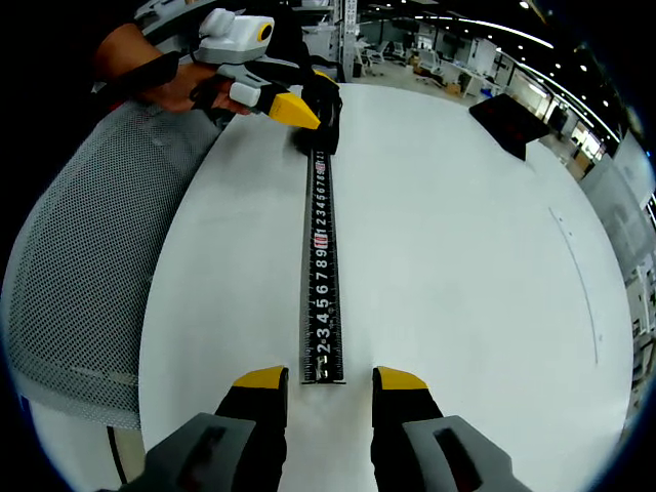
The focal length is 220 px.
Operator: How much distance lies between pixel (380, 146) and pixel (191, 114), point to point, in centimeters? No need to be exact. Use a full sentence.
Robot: Between pixel (380, 146) and pixel (191, 114), the distance is 31 cm.
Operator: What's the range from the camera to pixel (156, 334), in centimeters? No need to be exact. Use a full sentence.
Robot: The camera is separated from pixel (156, 334) by 13 cm.
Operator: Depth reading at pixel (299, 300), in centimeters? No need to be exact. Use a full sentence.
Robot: Pixel (299, 300) is at a depth of 15 cm.
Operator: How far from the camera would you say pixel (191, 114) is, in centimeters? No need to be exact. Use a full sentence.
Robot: The image puts pixel (191, 114) at a depth of 24 cm.
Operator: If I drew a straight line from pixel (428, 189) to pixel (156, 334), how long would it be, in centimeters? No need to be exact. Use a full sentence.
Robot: The real-world distance between pixel (428, 189) and pixel (156, 334) is approximately 31 cm.
